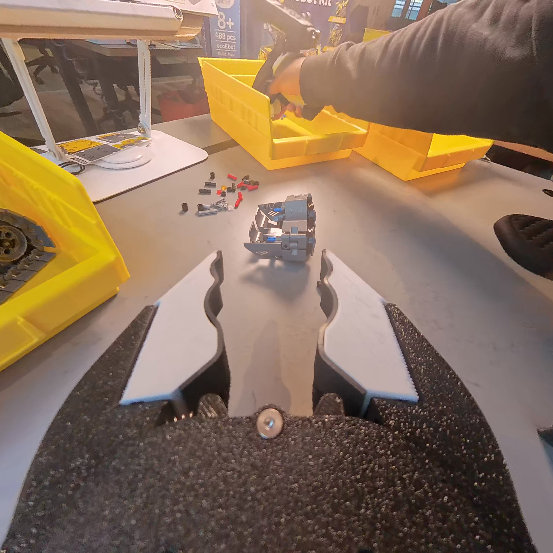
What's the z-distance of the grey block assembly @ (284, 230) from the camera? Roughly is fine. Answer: About 0.23 m.
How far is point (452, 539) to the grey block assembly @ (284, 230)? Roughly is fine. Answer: About 0.21 m.
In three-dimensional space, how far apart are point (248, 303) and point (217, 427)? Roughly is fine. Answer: About 0.17 m.
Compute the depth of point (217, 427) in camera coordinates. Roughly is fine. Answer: About 0.05 m.
